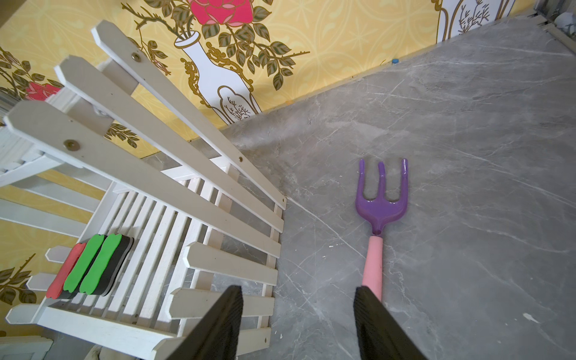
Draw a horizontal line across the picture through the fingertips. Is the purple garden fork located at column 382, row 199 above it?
yes

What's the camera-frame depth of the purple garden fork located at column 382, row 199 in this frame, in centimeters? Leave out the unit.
30.3

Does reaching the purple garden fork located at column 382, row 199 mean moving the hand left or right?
right

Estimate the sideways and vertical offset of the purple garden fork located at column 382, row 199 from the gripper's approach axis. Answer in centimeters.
12.9 right, 7.0 down

